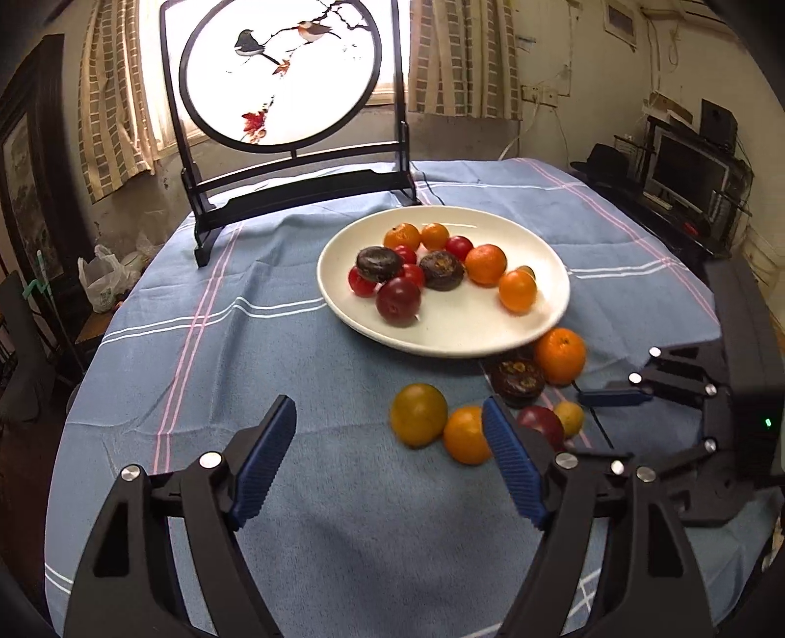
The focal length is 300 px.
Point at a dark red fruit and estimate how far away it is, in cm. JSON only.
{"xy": [399, 295], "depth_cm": 24.5}
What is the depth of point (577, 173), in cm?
107.4
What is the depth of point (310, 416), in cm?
20.8
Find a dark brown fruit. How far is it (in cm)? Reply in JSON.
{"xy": [442, 269], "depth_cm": 28.6}
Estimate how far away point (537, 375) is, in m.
0.201
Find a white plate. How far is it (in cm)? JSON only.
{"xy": [461, 322], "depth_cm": 26.6}
